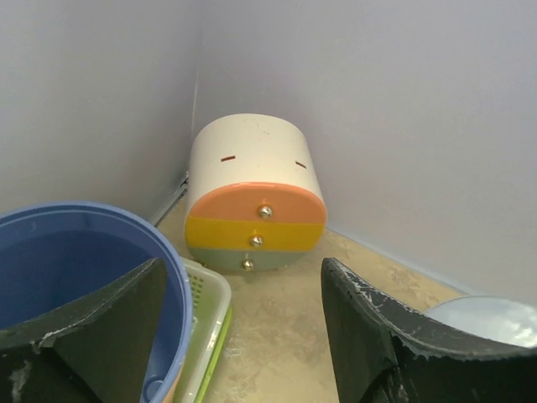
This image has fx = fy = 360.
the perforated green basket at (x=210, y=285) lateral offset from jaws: left 7.6 centimetres
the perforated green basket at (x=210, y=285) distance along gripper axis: 20.2 centimetres
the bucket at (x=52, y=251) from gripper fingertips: 34.3 centimetres
